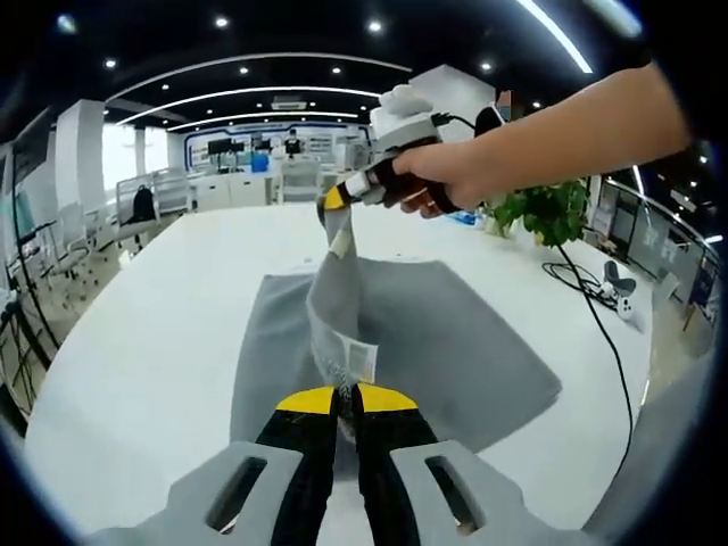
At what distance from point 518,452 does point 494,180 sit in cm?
25.8

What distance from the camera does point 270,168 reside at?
2.79 metres

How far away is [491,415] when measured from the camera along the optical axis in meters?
0.19

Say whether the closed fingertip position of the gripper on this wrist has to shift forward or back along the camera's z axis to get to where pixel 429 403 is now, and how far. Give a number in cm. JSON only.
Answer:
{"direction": "forward", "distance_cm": 8.8}

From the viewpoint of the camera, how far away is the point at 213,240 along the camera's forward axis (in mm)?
570

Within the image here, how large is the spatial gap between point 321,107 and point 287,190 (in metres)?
4.46

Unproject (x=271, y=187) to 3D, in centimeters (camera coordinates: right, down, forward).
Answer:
(-94.6, -101.7, 246.5)

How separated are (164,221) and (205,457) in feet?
8.86

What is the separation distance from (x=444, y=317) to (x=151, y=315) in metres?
0.46

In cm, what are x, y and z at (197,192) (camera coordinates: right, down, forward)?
(-171.2, -91.9, 208.9)

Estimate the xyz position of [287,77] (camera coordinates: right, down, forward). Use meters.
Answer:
(-1.337, -3.906, 3.371)

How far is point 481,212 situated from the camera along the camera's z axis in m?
0.82

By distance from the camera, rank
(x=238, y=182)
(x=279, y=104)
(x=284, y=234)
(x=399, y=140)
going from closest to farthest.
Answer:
(x=399, y=140), (x=284, y=234), (x=238, y=182), (x=279, y=104)

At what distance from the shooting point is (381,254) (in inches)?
21.27

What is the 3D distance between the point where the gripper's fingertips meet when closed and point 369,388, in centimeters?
2.4

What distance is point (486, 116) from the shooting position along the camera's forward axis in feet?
4.09

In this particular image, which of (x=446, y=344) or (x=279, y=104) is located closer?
(x=446, y=344)

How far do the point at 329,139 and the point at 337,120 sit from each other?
651mm

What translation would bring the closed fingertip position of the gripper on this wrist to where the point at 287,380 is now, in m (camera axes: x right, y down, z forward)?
(-0.069, 0.056, 0.104)

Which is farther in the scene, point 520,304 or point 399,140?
point 520,304

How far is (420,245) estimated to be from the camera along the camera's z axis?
0.62 metres

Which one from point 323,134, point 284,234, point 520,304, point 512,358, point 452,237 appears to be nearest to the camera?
point 512,358

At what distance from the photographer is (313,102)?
507.5 cm

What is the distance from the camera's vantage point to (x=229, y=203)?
7.381ft

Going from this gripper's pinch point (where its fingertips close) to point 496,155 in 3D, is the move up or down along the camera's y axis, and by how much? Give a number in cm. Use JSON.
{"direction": "up", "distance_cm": 15.2}

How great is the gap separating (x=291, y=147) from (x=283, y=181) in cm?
292.1

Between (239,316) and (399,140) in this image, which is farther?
(239,316)
